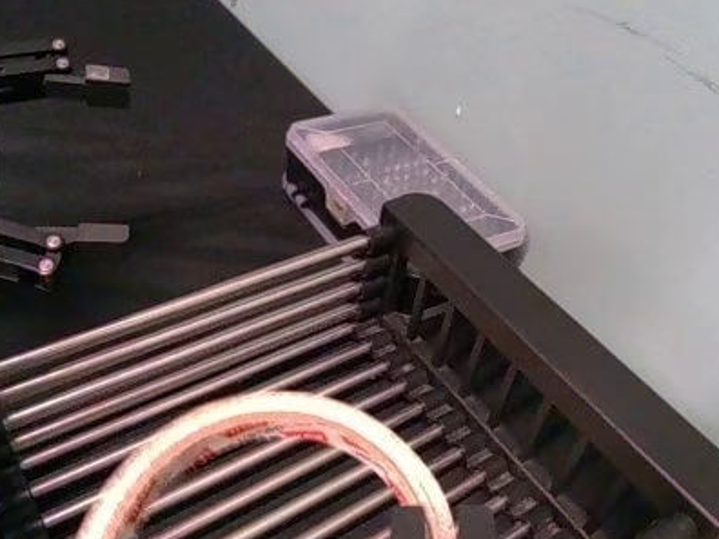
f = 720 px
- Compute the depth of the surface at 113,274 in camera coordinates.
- 42.9 centimetres.
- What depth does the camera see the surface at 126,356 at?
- 31.1 centimetres.
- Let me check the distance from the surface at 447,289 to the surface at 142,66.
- 40.1 centimetres.
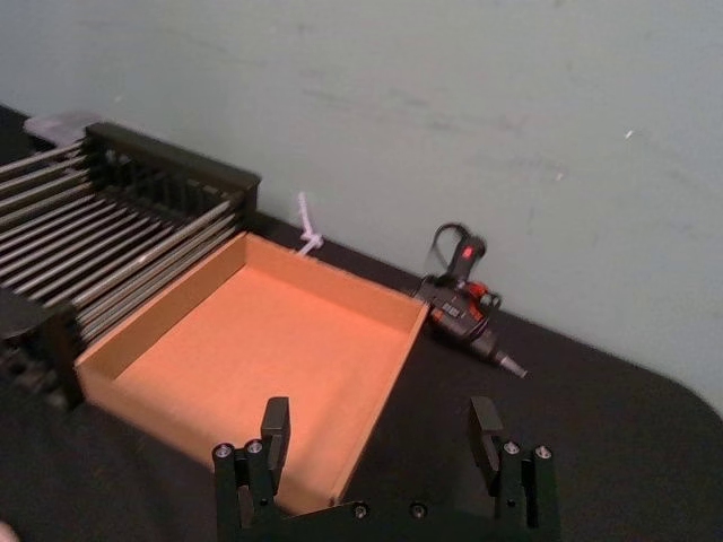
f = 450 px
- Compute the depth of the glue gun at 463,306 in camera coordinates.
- 41.6 centimetres.
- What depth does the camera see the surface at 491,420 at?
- 16.5 centimetres.
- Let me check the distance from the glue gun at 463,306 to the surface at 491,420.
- 25.6 centimetres.
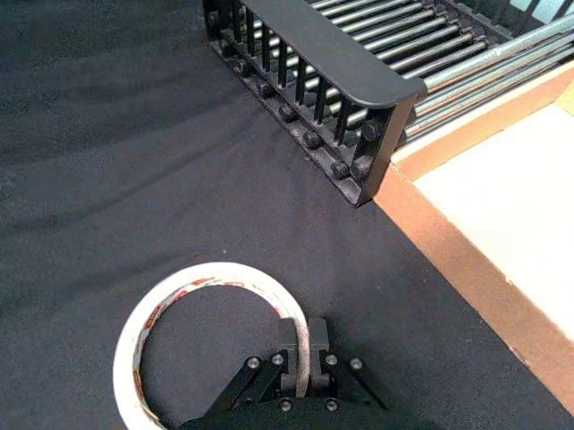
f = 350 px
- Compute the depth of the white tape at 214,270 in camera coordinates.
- 19.1 centimetres.
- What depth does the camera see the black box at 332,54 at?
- 17.1 centimetres.
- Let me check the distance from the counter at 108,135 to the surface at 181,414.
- 19.7 centimetres.
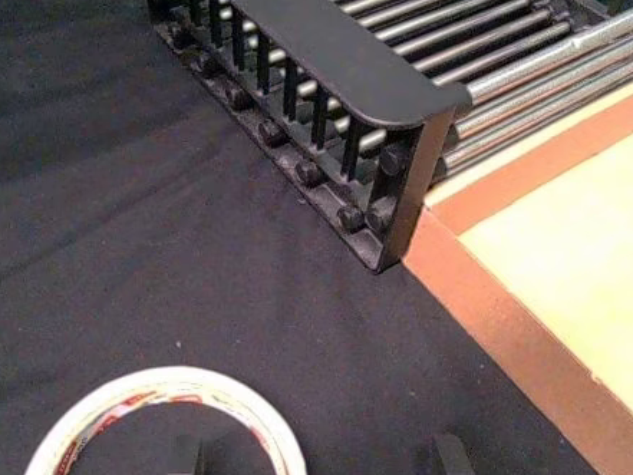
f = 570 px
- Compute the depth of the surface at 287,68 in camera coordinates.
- 25.0 centimetres.
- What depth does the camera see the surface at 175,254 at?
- 24.3 centimetres.
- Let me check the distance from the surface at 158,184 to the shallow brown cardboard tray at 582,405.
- 20.0 centimetres.
